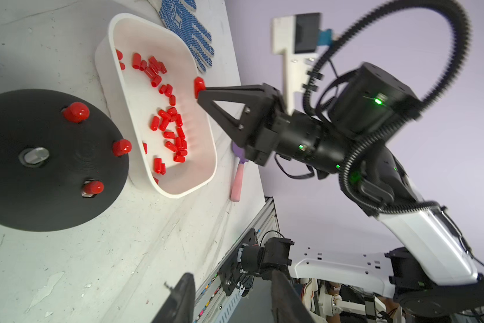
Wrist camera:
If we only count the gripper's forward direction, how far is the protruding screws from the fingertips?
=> 3.5 in.
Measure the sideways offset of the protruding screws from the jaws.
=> Left 4.8 in.
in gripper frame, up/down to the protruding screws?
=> Up 2.3 in.
